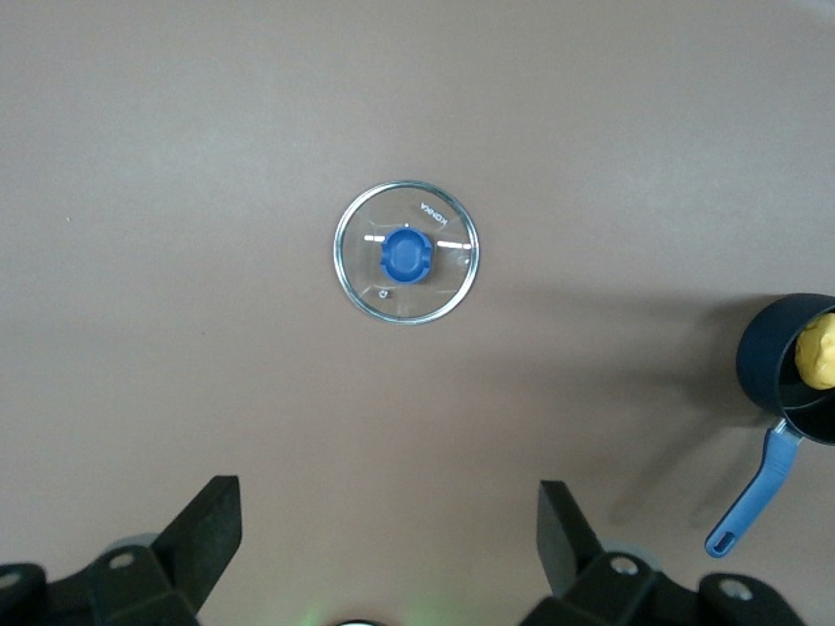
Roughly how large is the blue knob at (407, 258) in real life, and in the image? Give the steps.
Actual size ≈ 6.1 cm
Edge pixels: (407, 227), (407, 283)
Apparent size = 283 - 227 = 56 px
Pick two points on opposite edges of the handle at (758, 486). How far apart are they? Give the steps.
Actual size ≈ 17.4 cm
Edge pixels: (718, 557), (792, 428)
Apparent size = √((792 - 718)² + (557 - 428)²) = 149 px
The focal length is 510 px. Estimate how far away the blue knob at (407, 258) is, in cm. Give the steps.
Depth = focal length · actual size / apparent size = 510 · 6.1 / 56 = 55.6 cm
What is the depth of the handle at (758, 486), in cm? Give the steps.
Depth = focal length · actual size / apparent size = 510 · 17.4 / 149 = 59.6 cm
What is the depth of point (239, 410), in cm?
64.7
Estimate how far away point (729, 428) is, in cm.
65.8
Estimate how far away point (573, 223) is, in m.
0.607
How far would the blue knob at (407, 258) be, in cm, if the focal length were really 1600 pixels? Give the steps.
Depth = focal length · actual size / apparent size = 1600 · 6.1 / 56 = 174.3 cm
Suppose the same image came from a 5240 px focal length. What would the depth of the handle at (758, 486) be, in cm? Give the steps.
Depth = focal length · actual size / apparent size = 5240 · 17.4 / 149 = 611.9 cm
